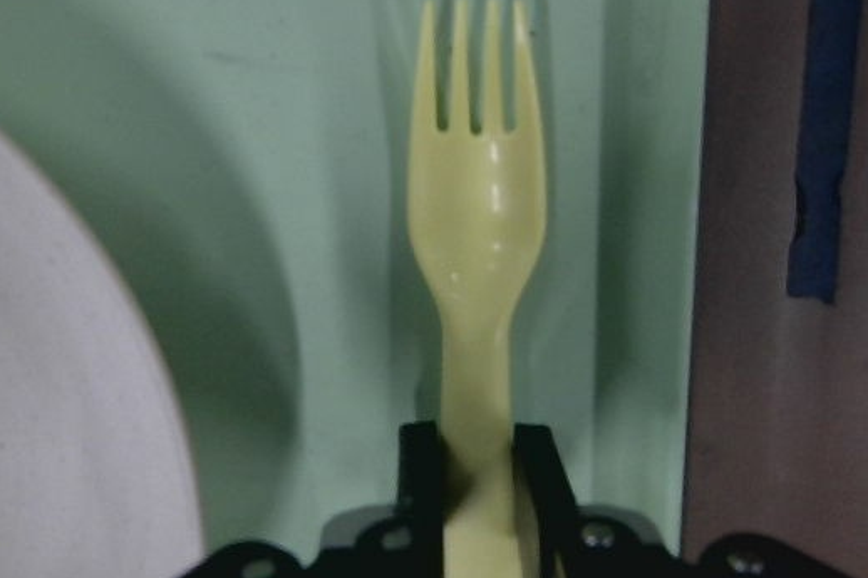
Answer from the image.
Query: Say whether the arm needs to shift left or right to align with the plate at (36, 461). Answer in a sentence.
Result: Horizontally, the plate at (36, 461) is offset from the gripper to the left.
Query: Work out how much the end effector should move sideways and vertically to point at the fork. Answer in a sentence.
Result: Aiming the tool tip at the fork without moving forward requires 0.1 centimetres left and 6.3 centimetres up.
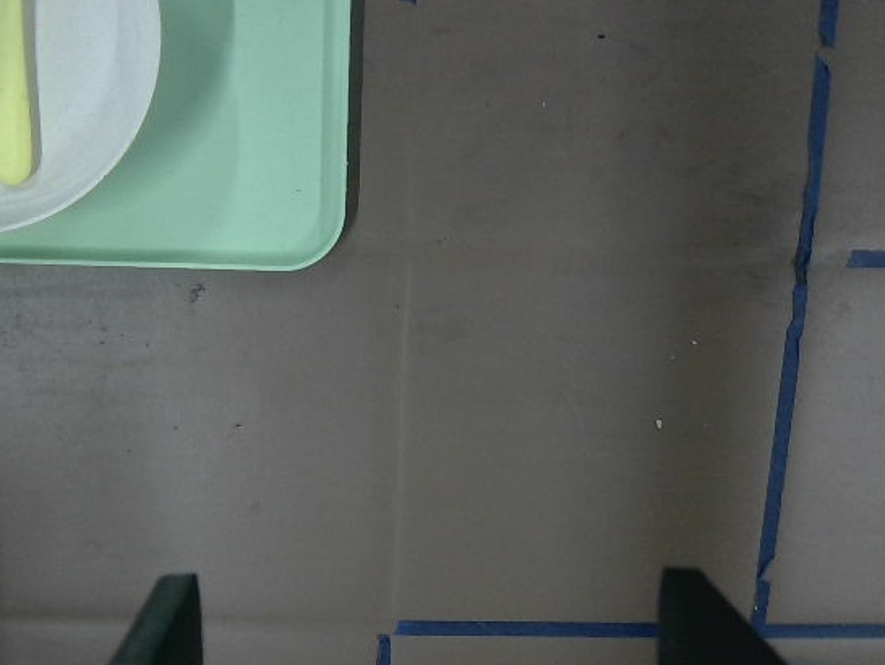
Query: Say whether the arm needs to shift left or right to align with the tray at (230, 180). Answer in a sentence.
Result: Horizontally, the tray is offset from the gripper to the left.
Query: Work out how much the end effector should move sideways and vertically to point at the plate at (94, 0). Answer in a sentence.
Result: Aiming the tool tip at the plate at (94, 0) without moving forward requires 16.2 centimetres left and 20.3 centimetres up.
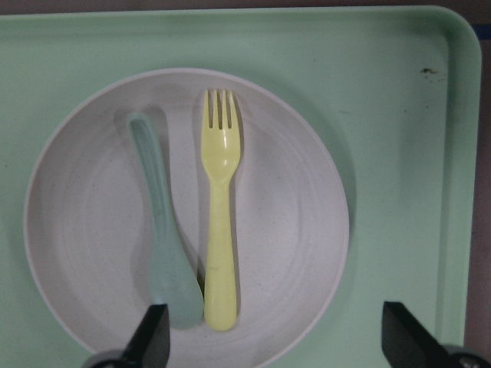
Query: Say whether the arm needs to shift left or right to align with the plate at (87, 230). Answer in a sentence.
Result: Horizontally, the plate is offset from the gripper to the left.
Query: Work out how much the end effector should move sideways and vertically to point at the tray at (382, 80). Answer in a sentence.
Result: Aiming the tool tip at the tray without moving forward requires 7.6 centimetres right and 11.9 centimetres up.
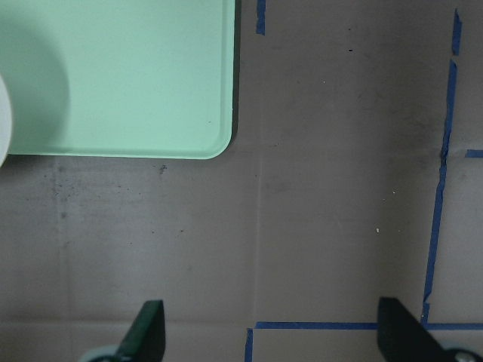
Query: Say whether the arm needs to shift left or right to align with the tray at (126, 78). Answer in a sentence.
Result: Horizontally, the tray is offset from the gripper to the left.
